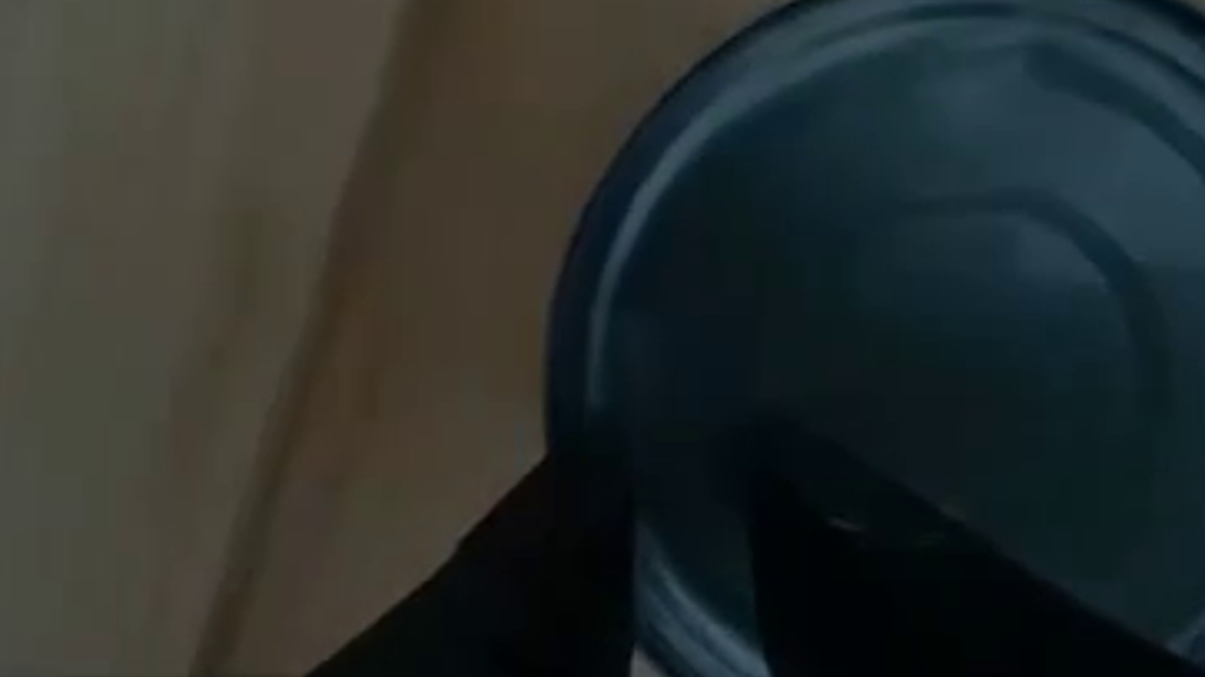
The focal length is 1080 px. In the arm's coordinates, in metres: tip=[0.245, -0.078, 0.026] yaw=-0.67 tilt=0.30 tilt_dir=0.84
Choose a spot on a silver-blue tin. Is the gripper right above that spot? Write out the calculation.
Silver-blue tin: at (987, 326)
Spot straight below the gripper: (701, 473)
Offset right in the image ≈ 0.027 m
Offset up in the image ≈ 0.015 m
Image right, in the arm's axes = (cos(yaw), sin(yaw)) = (cos(-0.67), sin(-0.67)) = (0.784, -0.621)
Image up, in the arm's axes = (-sin(yaw), cos(yaw)) = (0.621, 0.784)
Move = offset right · image right + offset up · image up = 0.027 · (0.784, -0.621) + 0.015 · (0.621, 0.784) = (0.030, -0.005) m
New position = tip + move = (0.245, -0.078) + (0.030, -0.005) = (0.275, -0.083) m
Length of the move = √(0.030² + (-0.005)²) = 0.030 m
Lined up (within 0.02 m)? 0.030 ≥ 0.02, so no
